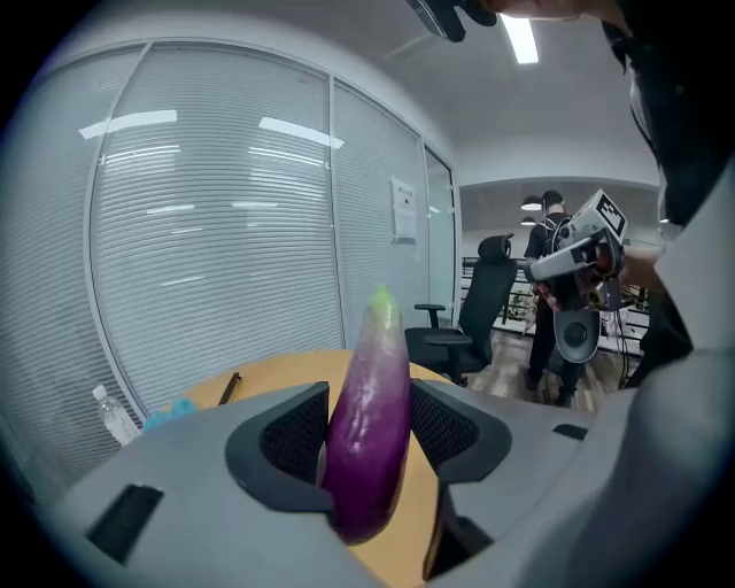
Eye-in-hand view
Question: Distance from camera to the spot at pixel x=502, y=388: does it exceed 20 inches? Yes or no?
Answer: yes

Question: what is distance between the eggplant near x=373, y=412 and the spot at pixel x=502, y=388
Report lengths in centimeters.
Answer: Just about 178.3 centimeters.

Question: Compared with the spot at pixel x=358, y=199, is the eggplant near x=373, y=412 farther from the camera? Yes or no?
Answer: no

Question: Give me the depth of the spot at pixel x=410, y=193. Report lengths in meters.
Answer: It's 1.319 meters away.

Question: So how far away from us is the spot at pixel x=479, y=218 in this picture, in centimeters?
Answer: 345.2 centimeters.

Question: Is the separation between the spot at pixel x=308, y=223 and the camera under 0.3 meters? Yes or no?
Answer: no

